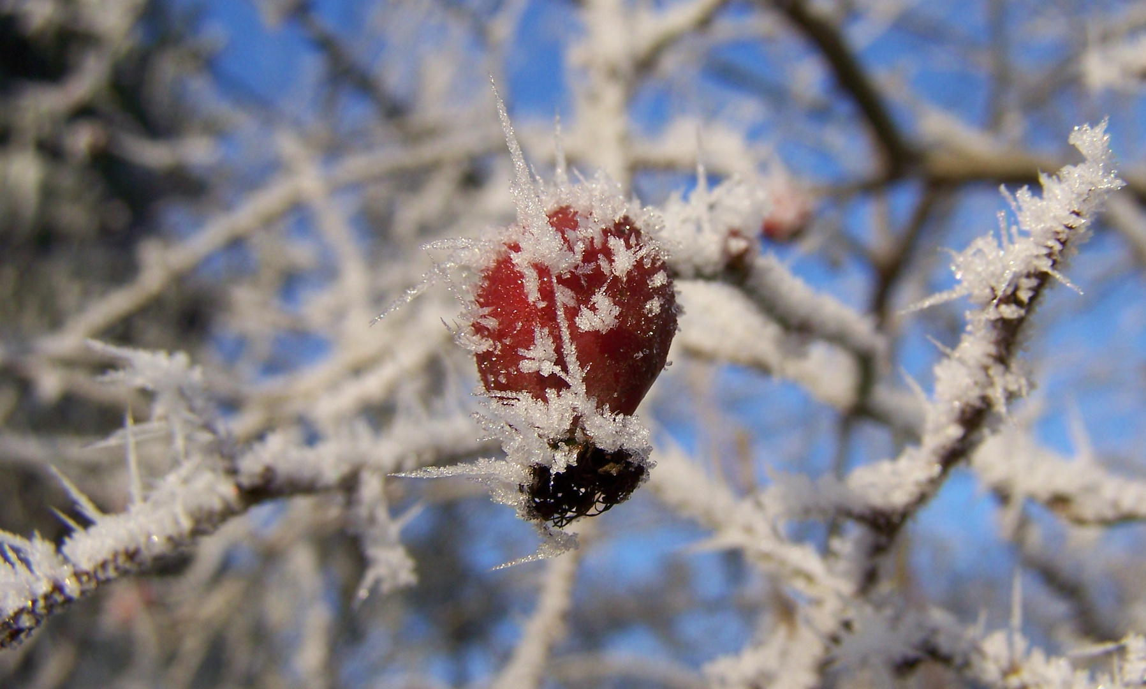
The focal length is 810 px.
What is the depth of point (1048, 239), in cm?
5.1
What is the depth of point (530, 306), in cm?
5.1
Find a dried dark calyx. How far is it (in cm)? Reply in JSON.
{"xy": [582, 485], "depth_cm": 5.2}
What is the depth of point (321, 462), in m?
0.069
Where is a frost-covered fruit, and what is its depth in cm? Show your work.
Location: (589, 313)
Opposite edges: (477, 352), (671, 283)
Span in the image = √((671 - 477)² + (352 - 283)²) = 206 px
Physical span ≈ 1.3 cm
Depth = focal length · physical span / span in the image = 810 · 1.3 / 206 = 5.1 cm
